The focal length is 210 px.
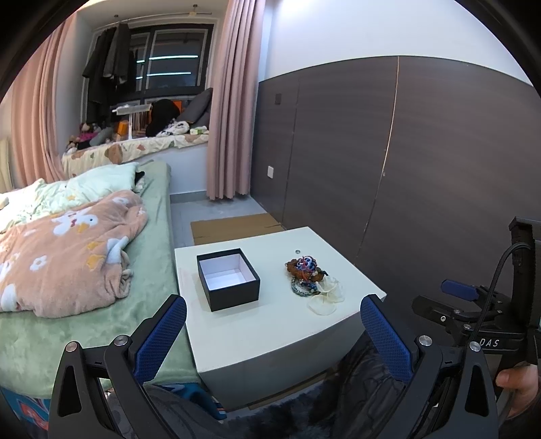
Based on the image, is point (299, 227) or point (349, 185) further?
point (299, 227)

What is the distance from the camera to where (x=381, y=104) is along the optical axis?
2.163ft

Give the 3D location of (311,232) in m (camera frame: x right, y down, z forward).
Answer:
(0.128, -0.007, 0.683)

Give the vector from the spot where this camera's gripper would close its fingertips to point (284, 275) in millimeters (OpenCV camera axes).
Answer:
(30, 62, 364)

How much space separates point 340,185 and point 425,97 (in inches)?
24.37

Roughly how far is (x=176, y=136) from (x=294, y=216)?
1271 mm

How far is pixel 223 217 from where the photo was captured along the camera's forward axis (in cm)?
167.7

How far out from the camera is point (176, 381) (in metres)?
0.246

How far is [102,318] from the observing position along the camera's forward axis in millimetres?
294

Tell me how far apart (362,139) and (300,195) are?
59.1 cm

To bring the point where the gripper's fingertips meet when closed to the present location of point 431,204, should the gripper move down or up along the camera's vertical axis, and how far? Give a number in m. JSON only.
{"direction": "up", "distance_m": 0.142}

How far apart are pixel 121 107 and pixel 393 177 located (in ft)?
6.857

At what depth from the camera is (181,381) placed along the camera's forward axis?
25.0cm

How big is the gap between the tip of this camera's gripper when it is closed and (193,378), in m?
0.270

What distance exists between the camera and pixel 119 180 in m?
0.766

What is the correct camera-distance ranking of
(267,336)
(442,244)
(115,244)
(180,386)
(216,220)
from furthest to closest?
(216,220) > (442,244) > (115,244) > (267,336) > (180,386)

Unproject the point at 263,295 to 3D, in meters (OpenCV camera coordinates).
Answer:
(-0.019, 0.130, 0.429)

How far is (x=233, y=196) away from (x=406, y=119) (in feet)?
5.771

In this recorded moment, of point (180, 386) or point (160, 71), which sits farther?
point (160, 71)

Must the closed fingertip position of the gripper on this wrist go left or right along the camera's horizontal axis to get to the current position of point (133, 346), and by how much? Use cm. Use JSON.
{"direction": "left", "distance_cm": 5.8}

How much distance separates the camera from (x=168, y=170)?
138.1 cm

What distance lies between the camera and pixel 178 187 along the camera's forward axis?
5.917 ft

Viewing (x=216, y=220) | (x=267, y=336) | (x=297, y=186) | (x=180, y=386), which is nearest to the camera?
(x=180, y=386)

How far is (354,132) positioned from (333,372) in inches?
40.65

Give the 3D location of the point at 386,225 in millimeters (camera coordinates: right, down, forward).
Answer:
(481, -39, 785)

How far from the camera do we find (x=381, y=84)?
623mm
